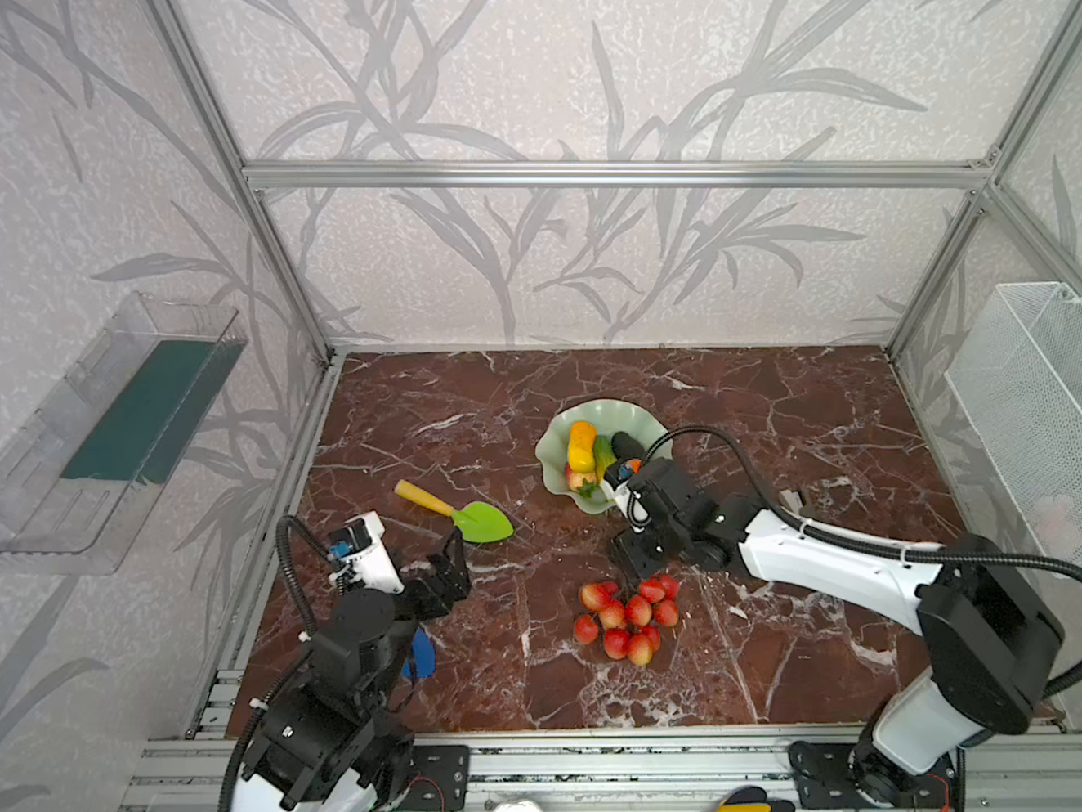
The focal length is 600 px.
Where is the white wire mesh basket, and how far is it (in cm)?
(1079, 480), 80.2 cm
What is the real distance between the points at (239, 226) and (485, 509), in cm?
61.6
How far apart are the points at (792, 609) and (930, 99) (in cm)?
79.1
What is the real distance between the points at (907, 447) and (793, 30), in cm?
71.5
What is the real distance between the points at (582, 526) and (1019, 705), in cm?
63.1
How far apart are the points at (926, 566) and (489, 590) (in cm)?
61.9
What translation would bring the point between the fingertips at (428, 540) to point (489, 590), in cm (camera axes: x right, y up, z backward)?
5.0, -11.4, -16.1
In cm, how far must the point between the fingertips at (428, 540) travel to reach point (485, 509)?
24.7
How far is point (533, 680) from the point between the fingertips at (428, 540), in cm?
25.9
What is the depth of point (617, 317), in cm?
122.4
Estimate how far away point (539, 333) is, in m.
1.253
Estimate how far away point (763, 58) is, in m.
0.856
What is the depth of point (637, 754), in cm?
78.6
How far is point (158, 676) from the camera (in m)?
0.803
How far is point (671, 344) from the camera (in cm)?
127.1
